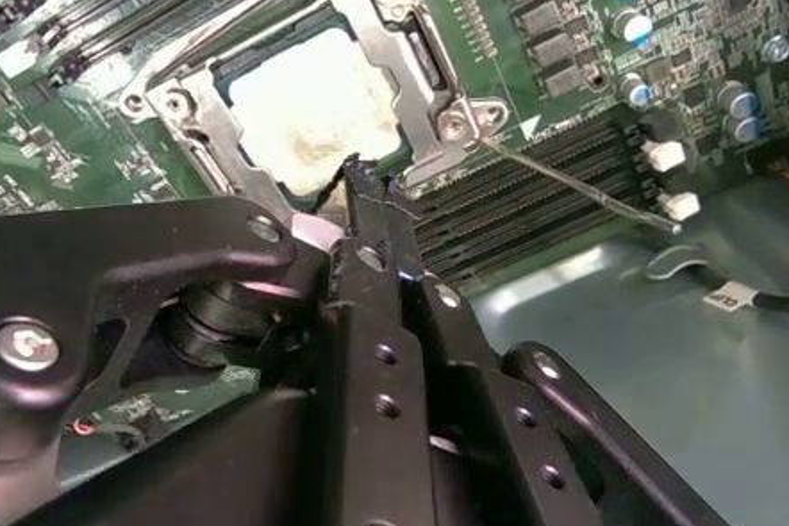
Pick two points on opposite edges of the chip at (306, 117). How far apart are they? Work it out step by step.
Real span: about 4.6 cm
Endpoints: (244, 149), (385, 79)
Span in pixels = sqrt((385 - 244)^2 + (149 - 79)^2) = 157 px
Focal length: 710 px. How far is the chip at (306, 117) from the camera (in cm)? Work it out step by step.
Depth = focal length * real span / span in pixels = 710 * 4.6 / 157 = 20.8 cm
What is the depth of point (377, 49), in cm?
19.9
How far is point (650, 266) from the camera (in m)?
0.228
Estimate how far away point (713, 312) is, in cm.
20.6
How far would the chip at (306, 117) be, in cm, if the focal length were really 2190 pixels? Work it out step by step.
Depth = focal length * real span / span in pixels = 2190 * 4.6 / 157 = 64.2 cm
